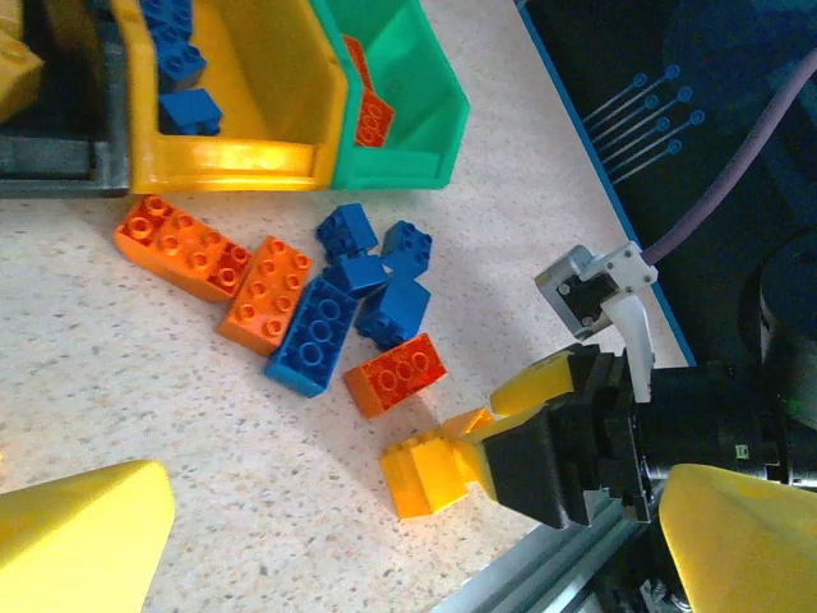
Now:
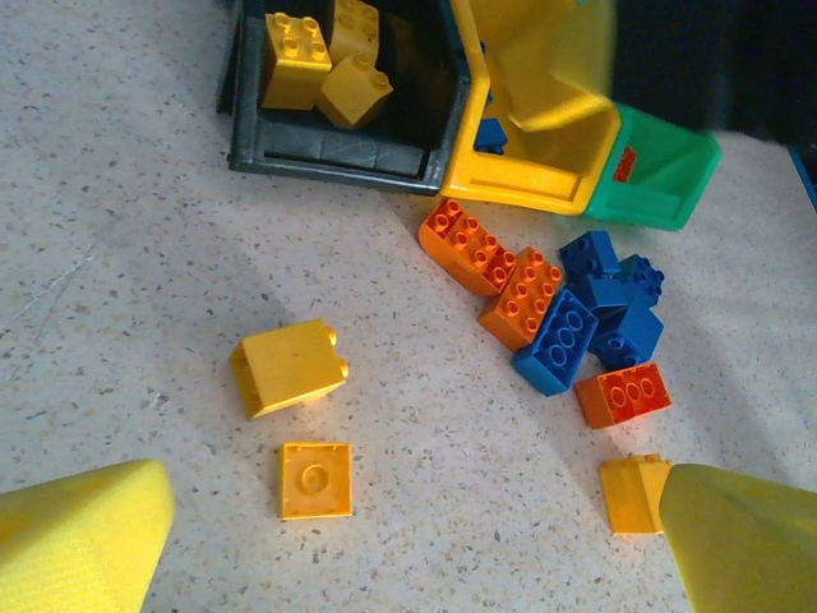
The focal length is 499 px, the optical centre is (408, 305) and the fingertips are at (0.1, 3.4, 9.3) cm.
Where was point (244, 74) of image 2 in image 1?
out of view
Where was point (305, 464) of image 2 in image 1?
out of view
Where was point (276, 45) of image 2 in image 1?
out of view
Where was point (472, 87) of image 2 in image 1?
[130, 56]
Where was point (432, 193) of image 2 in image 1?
[119, 193]
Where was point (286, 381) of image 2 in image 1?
out of view
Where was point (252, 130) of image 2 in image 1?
out of view
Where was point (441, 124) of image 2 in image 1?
[103, 108]
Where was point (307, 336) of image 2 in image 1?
out of view
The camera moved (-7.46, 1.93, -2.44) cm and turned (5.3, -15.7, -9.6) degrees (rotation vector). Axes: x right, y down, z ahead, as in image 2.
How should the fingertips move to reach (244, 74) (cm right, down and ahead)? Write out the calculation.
In image 1: out of view, so can't triangulate
Depth by eye ≈ 22.0 cm
Right of the camera = (x - centre x) * depth / focal length = (244 - 408) * 22.0 / 499 = -7.2 cm
Down from the camera = (y - centre y) * depth / focal length = (74 - 305) * 22.0 / 499 = -10.2 cm
Offset = (right, down, depth) - fingertips = (-7.2, -10.2, 22.0) - (0.1, 3.4, 9.3) = (-7.3, -13.6, 12.7) cm
Between the fingers? no
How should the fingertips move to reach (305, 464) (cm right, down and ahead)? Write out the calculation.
In image 1: out of view, so can't triangulate
Depth by eye ≈ 22.2 cm
Right of the camera = (x - centre x) * depth / focal length = (305 - 408) * 22.2 / 499 = -4.6 cm
Down from the camera = (y - centre y) * depth / focal length = (464 - 305) * 22.2 / 499 = 7.1 cm
Offset = (right, down, depth) - fingertips = (-4.6, 7.1, 22.2) - (0.1, 3.4, 9.3) = (-4.7, 3.7, 12.9) cm
Between the fingers? no
